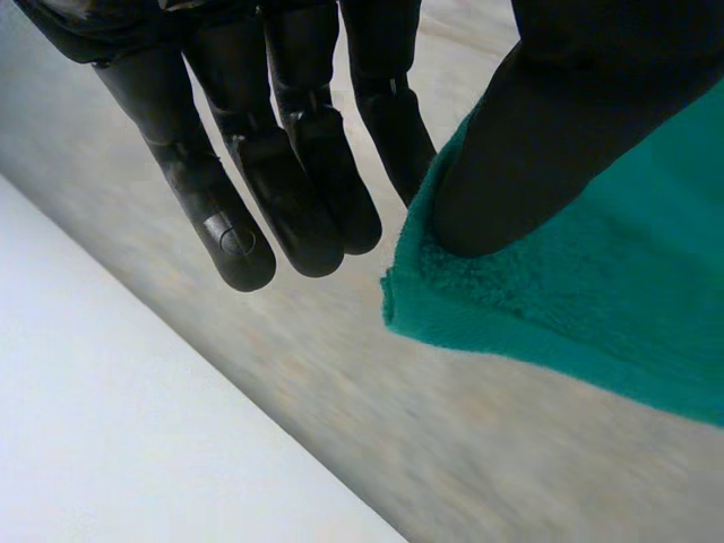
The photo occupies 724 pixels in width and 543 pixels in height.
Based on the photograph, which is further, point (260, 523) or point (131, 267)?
point (131, 267)

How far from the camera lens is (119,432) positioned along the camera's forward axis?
1.877ft

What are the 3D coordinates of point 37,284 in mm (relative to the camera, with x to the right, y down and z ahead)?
(-538, 15, 728)

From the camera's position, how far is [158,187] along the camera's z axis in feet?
2.480

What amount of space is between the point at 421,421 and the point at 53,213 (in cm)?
80.3

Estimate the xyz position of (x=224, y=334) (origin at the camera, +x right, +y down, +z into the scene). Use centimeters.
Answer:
(-20.6, 8.8, 66.0)

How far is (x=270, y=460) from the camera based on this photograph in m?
0.563

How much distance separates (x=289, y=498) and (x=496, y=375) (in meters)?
0.287

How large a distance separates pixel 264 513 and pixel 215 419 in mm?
147

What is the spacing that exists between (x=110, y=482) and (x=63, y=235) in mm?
507

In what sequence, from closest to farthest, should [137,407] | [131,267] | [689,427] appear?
[689,427], [137,407], [131,267]

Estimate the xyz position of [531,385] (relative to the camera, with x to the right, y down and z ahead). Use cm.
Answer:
(18.7, 12.2, 49.3)

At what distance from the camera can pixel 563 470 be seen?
1.541ft

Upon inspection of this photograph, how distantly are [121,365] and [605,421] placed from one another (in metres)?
0.633

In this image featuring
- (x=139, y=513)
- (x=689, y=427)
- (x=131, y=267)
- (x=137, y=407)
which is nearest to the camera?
(x=689, y=427)

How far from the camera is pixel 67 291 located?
0.728m

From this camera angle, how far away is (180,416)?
1.959ft

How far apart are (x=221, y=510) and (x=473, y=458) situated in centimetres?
30.0

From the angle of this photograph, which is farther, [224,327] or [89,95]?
[89,95]

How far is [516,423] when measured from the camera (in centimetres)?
49.3

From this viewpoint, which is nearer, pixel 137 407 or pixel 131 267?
pixel 137 407

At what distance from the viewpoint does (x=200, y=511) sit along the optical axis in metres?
0.514

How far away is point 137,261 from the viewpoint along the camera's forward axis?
2.464 feet
